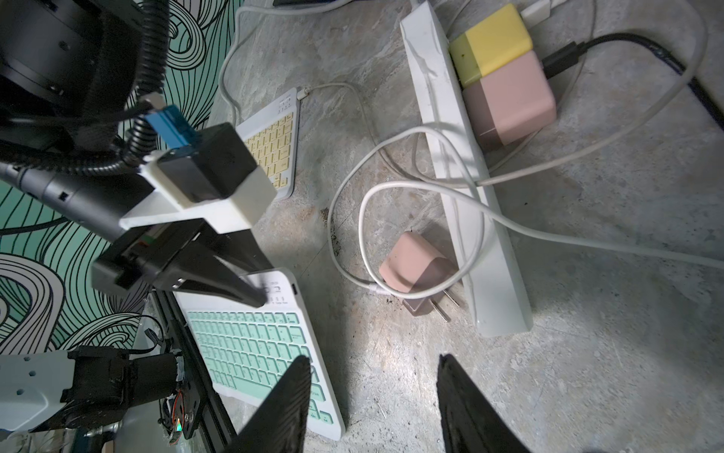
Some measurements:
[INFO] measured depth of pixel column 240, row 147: 0.15 m
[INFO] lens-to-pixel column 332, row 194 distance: 0.28 m
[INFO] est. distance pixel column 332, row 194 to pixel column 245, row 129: 0.26 m
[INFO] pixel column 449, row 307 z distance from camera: 0.18 m
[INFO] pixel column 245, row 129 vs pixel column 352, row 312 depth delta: 0.20 m
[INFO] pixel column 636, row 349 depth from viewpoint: 0.13 m
